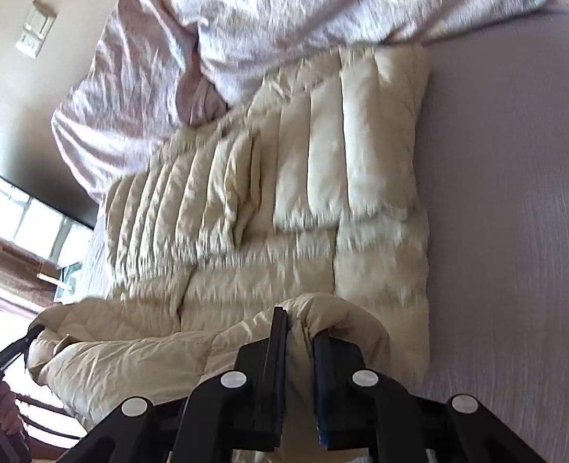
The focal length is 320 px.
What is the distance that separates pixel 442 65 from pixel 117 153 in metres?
0.629

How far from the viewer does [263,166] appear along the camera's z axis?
327 mm

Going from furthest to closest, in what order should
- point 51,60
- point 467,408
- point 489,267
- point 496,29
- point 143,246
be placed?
point 51,60 > point 143,246 > point 496,29 > point 489,267 > point 467,408

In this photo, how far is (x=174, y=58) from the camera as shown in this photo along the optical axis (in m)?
0.464

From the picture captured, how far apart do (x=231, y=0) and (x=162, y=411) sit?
47.8 cm

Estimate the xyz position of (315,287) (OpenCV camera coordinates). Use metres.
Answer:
(0.023, 0.041, 0.234)

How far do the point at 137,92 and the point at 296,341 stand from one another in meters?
0.578

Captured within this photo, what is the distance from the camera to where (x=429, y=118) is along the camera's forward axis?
264mm

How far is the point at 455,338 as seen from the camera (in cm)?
17.6

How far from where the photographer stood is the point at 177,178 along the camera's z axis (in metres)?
0.388

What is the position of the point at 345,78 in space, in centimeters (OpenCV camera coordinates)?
(6.0, -15.4, 29.5)

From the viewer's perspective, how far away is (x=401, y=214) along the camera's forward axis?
0.674 feet

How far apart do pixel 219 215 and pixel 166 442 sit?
268 mm

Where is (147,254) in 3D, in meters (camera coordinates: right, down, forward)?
(-0.178, 0.029, 0.390)

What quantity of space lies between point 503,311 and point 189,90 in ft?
1.729

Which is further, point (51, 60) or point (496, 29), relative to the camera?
point (51, 60)

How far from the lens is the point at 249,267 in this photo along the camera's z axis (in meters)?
0.286

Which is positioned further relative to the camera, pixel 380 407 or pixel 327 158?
pixel 327 158

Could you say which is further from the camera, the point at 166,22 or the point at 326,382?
the point at 166,22

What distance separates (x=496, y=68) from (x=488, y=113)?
6.7cm

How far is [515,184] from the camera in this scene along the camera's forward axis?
0.188 meters

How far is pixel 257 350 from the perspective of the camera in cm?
9.4

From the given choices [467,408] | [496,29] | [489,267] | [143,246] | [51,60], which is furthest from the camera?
[51,60]
